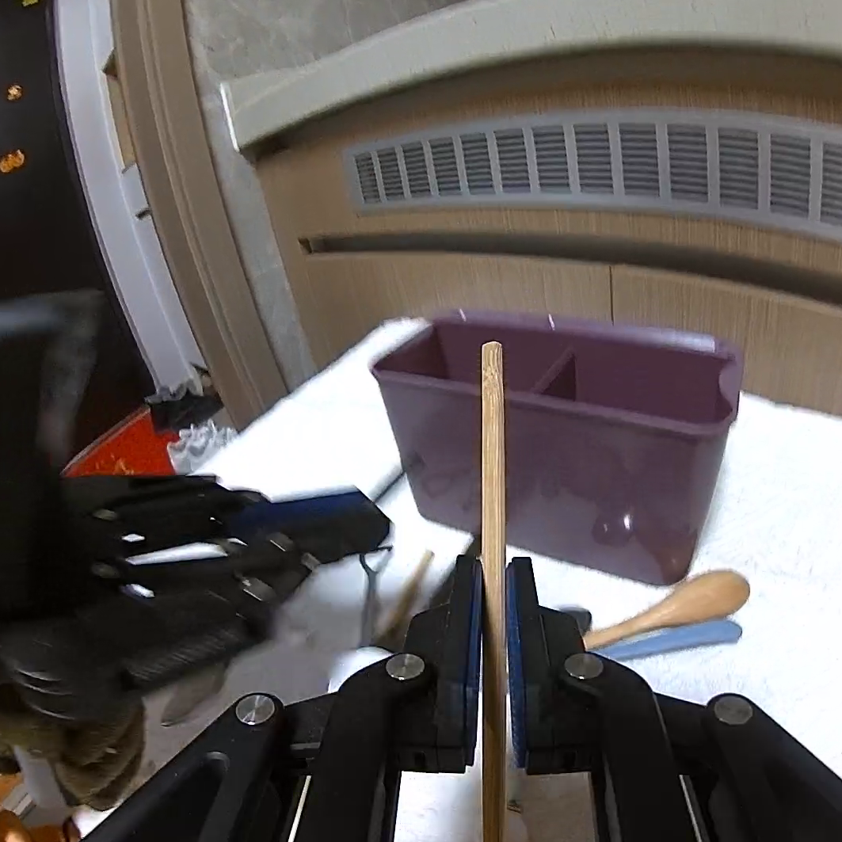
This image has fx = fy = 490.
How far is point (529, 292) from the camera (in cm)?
46.1
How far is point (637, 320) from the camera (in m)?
0.406
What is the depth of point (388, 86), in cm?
36.7
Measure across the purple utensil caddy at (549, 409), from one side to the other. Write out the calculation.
Physical size: about 13.9 cm
Opposite edges: (513, 546), (574, 320)
Apparent size = sqrt((574 - 513)^2 + (546 - 320)^2) = 234 px
